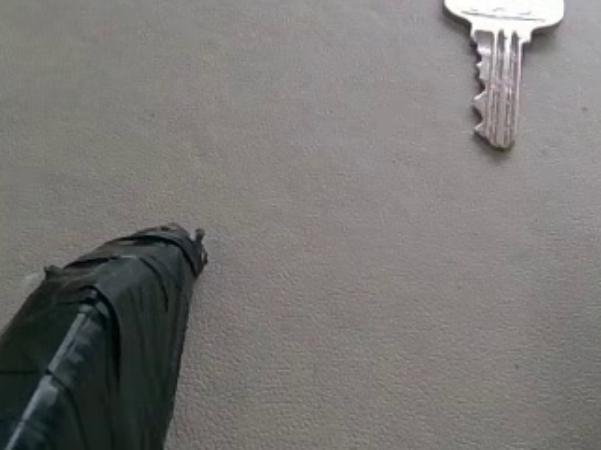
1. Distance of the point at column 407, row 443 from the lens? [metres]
I'd say 0.093 metres.
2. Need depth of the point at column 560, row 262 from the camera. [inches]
Estimated at 4.3 inches.
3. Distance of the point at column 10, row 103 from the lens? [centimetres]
12.8 centimetres or so.
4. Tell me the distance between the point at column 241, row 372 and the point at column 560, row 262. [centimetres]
5.0 centimetres
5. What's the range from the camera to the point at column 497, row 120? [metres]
0.125 metres, roughly.
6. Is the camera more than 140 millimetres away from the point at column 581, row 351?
No.
